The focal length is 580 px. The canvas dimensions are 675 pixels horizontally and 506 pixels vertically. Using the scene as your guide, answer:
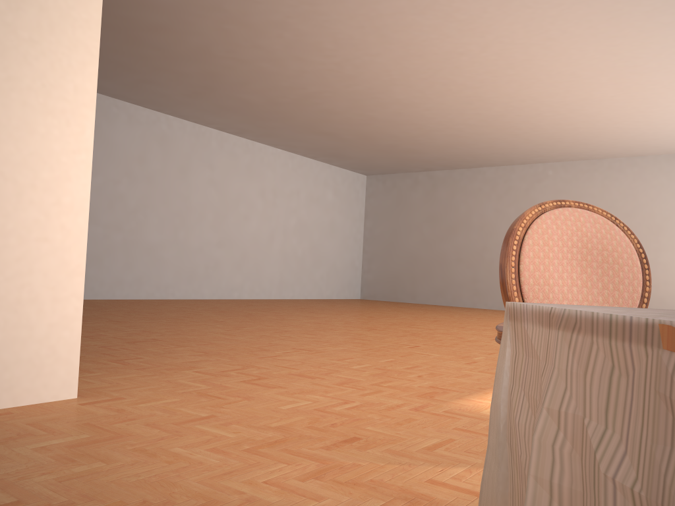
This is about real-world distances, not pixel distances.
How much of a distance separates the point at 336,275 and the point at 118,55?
994 cm

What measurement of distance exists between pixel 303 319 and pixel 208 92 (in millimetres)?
4851

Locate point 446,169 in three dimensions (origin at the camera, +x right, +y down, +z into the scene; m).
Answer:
(3.21, -2.66, 17.20)

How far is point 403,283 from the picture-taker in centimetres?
1794

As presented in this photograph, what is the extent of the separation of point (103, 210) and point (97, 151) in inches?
44.8

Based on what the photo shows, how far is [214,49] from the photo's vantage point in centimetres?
878

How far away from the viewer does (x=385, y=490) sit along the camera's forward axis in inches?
76.5

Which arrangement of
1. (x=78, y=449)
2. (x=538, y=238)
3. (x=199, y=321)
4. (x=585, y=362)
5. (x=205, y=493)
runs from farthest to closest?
(x=199, y=321) → (x=78, y=449) → (x=205, y=493) → (x=538, y=238) → (x=585, y=362)

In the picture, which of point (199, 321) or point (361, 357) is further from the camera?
point (199, 321)

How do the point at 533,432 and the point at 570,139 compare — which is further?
the point at 570,139

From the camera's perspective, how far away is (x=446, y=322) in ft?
33.2

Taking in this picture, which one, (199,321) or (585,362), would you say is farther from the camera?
(199,321)

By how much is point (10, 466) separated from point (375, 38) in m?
7.33

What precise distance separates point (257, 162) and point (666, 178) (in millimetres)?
9910

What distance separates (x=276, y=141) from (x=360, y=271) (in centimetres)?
572

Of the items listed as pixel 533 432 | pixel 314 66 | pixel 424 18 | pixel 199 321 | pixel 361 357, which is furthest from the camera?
pixel 314 66

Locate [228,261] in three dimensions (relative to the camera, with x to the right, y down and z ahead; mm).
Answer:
(-2649, 43, 14193)

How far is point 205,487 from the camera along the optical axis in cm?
188

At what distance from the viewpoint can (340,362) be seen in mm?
4763

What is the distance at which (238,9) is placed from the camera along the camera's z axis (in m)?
7.39

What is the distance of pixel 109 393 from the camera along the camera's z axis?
3179 millimetres

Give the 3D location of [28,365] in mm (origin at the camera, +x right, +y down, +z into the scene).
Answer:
(-1498, 510, 2830)

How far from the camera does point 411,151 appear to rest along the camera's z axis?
49.2ft
